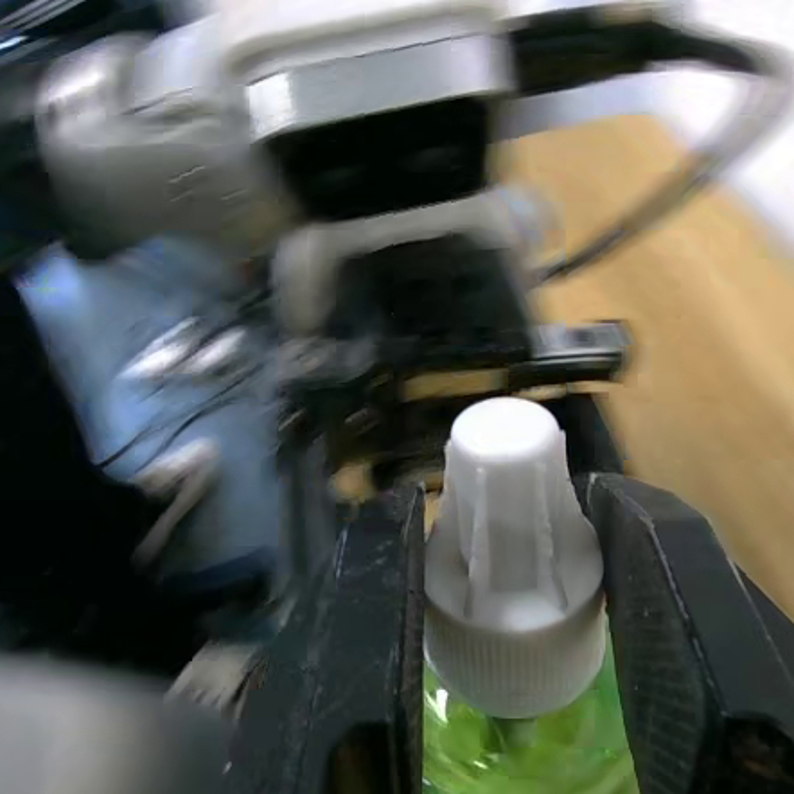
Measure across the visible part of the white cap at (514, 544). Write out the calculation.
Physical span ≈ 4.3 cm
Endpoints: (514, 399), (514, 717)
Span in the image = 717 - 399 = 318 px
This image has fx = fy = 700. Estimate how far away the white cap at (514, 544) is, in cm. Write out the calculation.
Depth = focal length * physical span / span in the image = 700 * 4.3 / 318 = 9.5 cm
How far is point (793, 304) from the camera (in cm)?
37.9
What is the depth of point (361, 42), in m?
0.108
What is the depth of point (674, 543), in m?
0.075
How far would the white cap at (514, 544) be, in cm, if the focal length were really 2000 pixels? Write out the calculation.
Depth = focal length * physical span / span in the image = 2000 * 4.3 / 318 = 27.0 cm
